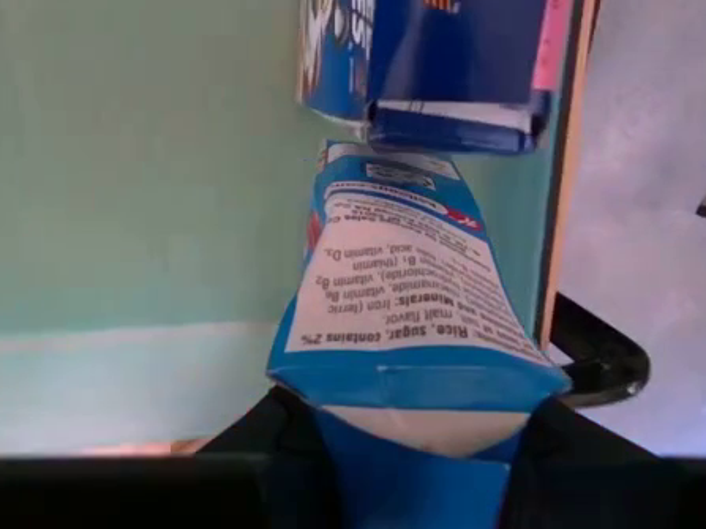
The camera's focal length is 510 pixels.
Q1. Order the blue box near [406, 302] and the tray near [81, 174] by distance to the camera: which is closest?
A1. blue box

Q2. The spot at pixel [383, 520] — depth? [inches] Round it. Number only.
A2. 3

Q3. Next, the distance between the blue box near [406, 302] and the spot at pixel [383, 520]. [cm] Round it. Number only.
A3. 3

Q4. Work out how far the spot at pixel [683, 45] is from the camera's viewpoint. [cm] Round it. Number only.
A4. 113

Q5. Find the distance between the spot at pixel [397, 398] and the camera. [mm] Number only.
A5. 67

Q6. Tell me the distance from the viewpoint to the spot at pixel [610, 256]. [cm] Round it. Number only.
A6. 128

